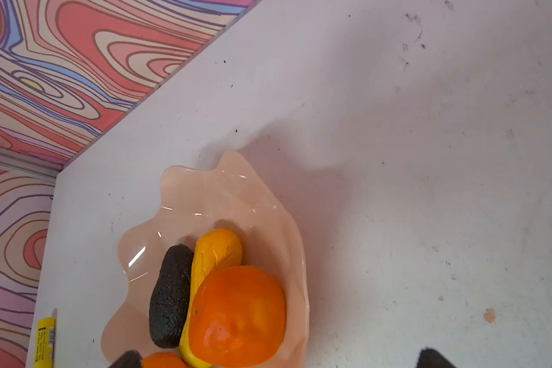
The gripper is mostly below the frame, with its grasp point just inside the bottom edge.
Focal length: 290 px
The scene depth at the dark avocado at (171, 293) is 0.279 m.
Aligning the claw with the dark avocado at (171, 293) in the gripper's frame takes 0.096 m to the left and 0.113 m down.
